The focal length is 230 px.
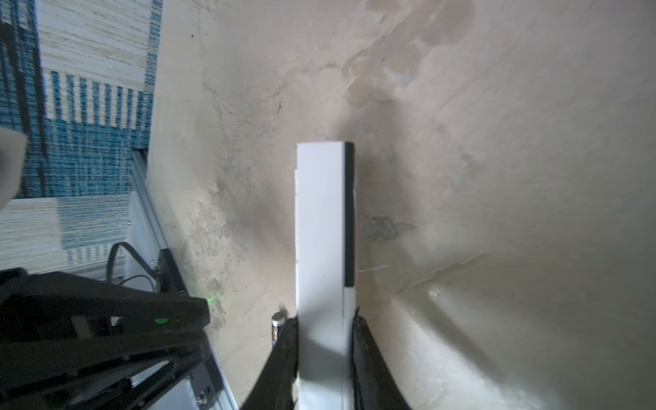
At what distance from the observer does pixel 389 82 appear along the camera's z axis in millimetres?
103

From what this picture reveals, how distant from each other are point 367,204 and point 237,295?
161 mm

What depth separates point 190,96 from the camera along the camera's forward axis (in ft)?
0.798

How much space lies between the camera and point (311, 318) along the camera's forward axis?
0.087m

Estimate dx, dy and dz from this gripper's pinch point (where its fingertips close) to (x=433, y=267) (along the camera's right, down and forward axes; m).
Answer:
(0.047, -0.025, 0.003)

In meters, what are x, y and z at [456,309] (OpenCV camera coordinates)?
(0.053, 0.041, 0.093)

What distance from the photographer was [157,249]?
1.239 ft

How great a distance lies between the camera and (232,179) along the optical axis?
20.2 centimetres

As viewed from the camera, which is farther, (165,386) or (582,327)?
(165,386)

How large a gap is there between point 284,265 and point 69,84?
0.427 metres

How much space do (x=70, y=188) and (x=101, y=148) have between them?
93 millimetres

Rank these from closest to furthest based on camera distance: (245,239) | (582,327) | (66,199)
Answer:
1. (582,327)
2. (245,239)
3. (66,199)

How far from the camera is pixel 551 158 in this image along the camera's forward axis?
0.072 meters

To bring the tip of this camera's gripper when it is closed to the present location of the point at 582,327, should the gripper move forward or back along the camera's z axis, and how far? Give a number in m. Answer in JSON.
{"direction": "back", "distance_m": 0.024}

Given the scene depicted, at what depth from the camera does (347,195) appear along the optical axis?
0.085 metres

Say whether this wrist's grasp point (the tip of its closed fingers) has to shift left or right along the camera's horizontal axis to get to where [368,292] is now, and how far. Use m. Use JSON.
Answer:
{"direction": "right", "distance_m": 0.024}

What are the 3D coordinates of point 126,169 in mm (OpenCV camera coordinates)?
(-386, -59, 450)

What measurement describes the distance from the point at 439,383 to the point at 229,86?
22.8 cm

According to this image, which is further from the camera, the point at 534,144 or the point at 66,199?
the point at 66,199

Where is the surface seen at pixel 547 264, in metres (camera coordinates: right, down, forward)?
(0.072, 0.019, 0.075)

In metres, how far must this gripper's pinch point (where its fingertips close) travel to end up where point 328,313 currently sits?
0.015

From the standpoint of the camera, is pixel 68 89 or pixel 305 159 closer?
pixel 305 159

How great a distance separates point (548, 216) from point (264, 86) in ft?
0.539

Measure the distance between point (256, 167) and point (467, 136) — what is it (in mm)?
139

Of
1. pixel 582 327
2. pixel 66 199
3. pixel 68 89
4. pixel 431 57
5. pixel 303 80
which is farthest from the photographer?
pixel 66 199

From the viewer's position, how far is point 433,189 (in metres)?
0.095

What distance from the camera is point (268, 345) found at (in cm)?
18.6
